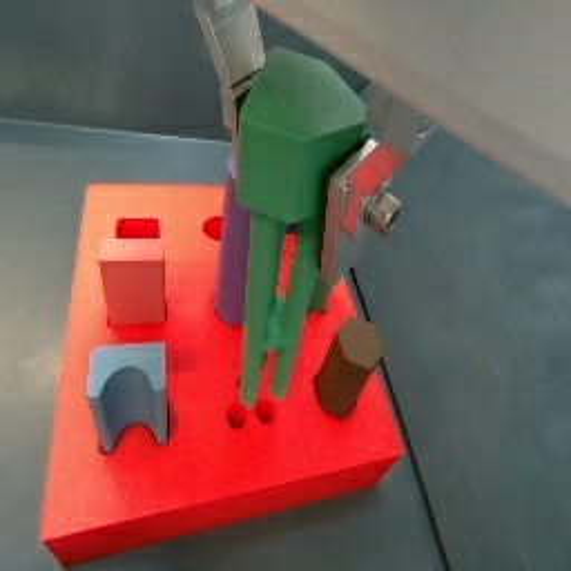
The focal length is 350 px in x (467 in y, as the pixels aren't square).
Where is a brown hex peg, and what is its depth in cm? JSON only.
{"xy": [355, 349], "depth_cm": 22.5}
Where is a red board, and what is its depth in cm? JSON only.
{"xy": [210, 473], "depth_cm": 21.5}
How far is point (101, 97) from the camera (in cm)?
43.3
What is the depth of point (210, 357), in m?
0.26
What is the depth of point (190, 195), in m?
0.34
